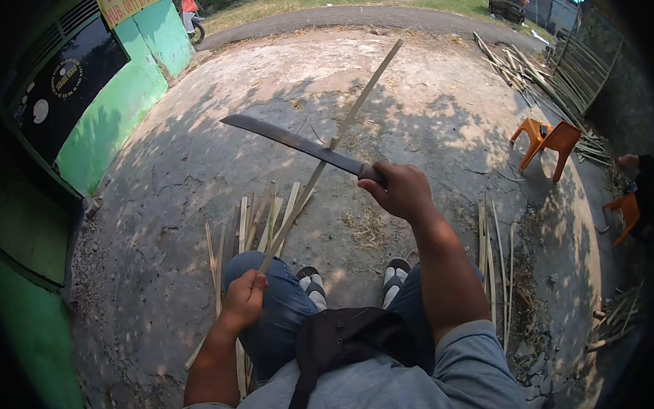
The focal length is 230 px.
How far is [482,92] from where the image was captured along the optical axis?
3.963 feet

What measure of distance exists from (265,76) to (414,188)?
1672 millimetres

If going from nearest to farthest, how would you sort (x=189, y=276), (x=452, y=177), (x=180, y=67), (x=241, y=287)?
(x=241, y=287)
(x=189, y=276)
(x=452, y=177)
(x=180, y=67)

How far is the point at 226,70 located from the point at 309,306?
2131mm

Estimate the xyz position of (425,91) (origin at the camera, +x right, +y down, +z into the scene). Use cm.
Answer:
(65.2, -75.7, 125.4)

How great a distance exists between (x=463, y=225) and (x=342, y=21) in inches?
100.20

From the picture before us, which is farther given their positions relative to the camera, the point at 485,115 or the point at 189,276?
the point at 485,115

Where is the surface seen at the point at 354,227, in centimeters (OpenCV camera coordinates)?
(10.9, 9.1, 88.5)

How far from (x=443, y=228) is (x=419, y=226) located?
42mm

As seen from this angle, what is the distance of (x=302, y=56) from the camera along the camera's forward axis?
1.669 metres

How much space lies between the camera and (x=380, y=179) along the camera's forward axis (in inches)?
15.01

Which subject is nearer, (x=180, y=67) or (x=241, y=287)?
(x=241, y=287)

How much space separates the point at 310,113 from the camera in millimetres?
1211

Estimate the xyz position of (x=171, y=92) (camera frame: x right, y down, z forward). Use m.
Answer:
(-1.557, -1.118, 1.640)

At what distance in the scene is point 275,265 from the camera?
0.455 m

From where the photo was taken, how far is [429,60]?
146.3cm

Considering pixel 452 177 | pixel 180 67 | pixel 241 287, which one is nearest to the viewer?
pixel 241 287

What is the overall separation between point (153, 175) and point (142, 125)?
0.796 meters

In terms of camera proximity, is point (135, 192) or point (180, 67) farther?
point (180, 67)

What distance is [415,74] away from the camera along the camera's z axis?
1.357m

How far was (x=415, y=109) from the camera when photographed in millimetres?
1164

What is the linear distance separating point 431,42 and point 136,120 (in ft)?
9.598

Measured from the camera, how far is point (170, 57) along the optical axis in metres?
1.691
